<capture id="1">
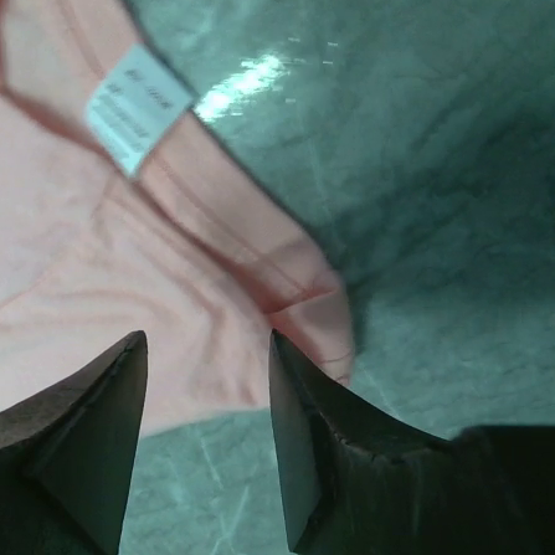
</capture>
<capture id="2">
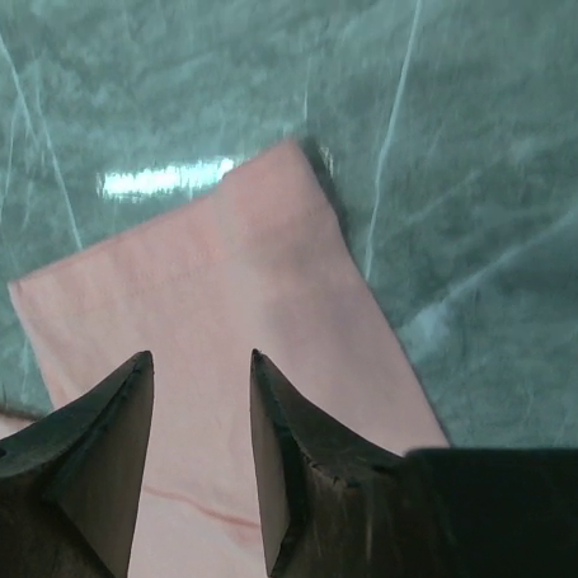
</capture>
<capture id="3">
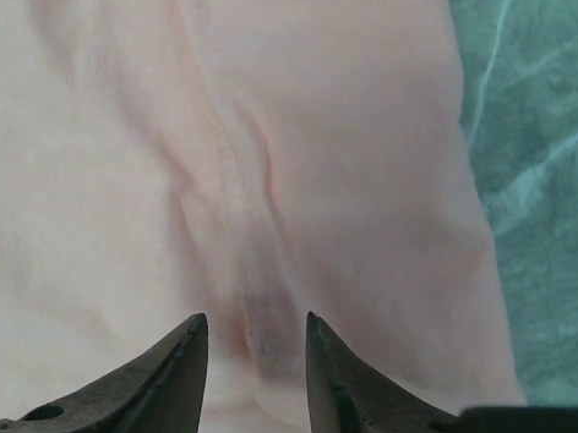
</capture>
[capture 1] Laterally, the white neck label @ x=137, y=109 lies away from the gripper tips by 0.9 inches to the left.
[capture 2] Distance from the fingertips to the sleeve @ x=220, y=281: 2.7 inches.
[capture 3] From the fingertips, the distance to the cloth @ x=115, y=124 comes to 3.1 inches.
